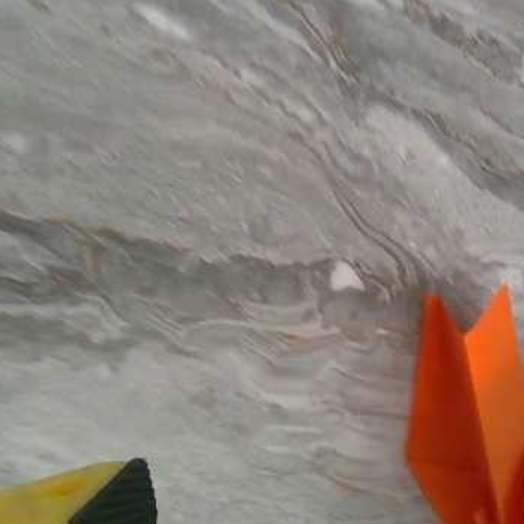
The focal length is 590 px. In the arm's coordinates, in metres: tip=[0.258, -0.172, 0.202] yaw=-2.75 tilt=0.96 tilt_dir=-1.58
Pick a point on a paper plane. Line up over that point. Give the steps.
Paper plane: pixel (469, 422)
Going straight down, the gripper lands at: (131, 512)
Error right in the picture: about 0.171 m
Error up in the picture: about 0.050 m
Picture right, in the arm's axes = (cos(yaw), sin(yaw)) = (cos(-2.75), sin(-2.75)) = (-0.924, -0.382)
Picture up, in the arm's axes = (-sin(yaw), cos(yaw)) = (0.382, -0.924)
Move = error right * picture right + error up * picture up = 0.171 * (-0.924, -0.382) + 0.050 * (0.382, -0.924) = (-0.139, -0.112) m
New position = tip + move = (0.258, -0.172) + (-0.139, -0.112) = (0.119, -0.284) m
Length of the move = sqrt((-0.139)^2 + (-0.112)^2) = 0.179 m
Lined up already (within 0.02 m)? 0.179 >= 0.02, so no
